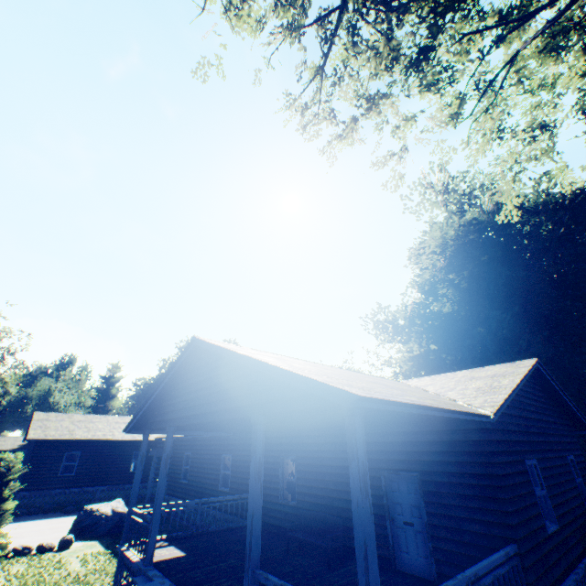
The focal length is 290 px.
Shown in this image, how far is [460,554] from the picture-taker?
6.81 m

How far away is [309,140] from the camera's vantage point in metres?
12.1

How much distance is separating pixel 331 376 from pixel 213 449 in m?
13.9

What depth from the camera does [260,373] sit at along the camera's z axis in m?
6.42

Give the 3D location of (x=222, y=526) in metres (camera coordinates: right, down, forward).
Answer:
(-2.79, 9.31, 11.66)

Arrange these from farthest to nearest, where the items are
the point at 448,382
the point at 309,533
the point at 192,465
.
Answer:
1. the point at 192,465
2. the point at 448,382
3. the point at 309,533

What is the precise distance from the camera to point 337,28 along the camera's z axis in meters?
8.46

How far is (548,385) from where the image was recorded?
38.4 feet

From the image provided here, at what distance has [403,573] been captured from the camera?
24.8ft

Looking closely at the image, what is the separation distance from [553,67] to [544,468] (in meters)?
12.6

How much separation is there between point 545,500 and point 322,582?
647cm

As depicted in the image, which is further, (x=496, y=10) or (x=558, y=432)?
(x=558, y=432)

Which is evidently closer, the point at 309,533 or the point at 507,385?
the point at 507,385

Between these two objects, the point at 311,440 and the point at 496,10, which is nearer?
the point at 496,10

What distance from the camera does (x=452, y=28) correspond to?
26.2 feet

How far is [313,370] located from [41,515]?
80.7ft

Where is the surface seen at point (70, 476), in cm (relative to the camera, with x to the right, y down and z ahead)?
(-1732, 1426, 2277)

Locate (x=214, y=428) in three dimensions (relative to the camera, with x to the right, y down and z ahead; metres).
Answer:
(-2.91, 5.06, 10.91)

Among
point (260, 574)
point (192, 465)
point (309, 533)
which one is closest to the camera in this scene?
point (260, 574)

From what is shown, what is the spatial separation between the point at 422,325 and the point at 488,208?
11.2 meters

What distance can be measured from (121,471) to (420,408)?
96.7ft

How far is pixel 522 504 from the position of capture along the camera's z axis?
689 cm

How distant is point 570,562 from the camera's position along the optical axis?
7555mm
